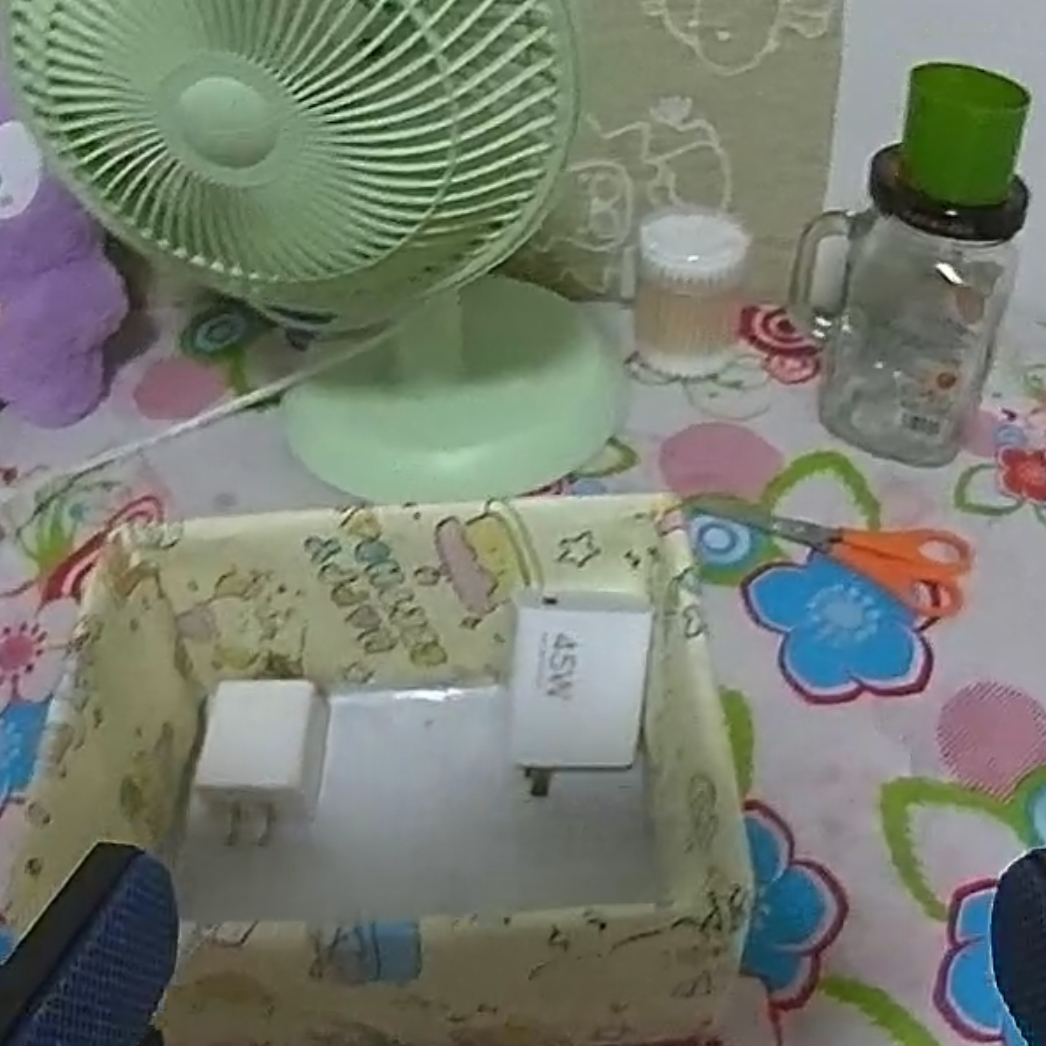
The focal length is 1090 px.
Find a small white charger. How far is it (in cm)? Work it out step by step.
Pixel: (257, 742)
Opposite edges: (259, 680), (259, 839)
Apparent size = 839 - 680 = 159 px
Actual size ≈ 5.7 cm
Distance = focal length · actual size / apparent size = 1090 · 5.7 / 159 = 39.1 cm
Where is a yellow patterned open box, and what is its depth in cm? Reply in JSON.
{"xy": [416, 967], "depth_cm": 25.2}
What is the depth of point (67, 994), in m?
0.085
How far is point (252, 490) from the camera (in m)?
0.503
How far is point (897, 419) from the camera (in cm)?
48.9
